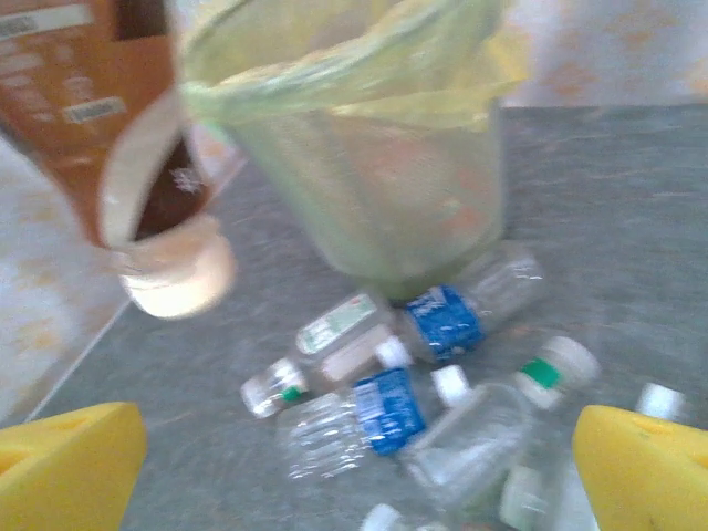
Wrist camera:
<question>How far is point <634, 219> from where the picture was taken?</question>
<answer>0.432 m</answer>
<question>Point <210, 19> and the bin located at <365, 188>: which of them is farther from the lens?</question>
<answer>point <210, 19></answer>
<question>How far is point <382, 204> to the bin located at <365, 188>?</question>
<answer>0.021 m</answer>
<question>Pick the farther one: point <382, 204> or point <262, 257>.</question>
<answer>point <262, 257></answer>
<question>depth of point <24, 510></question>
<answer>0.062 m</answer>
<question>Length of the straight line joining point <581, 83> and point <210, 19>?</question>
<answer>0.442 m</answer>
